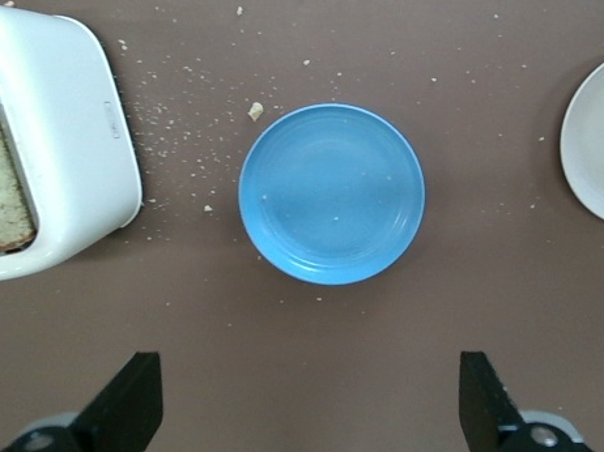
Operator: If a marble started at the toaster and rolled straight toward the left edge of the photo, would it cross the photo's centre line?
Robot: no
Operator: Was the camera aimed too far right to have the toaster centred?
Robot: yes
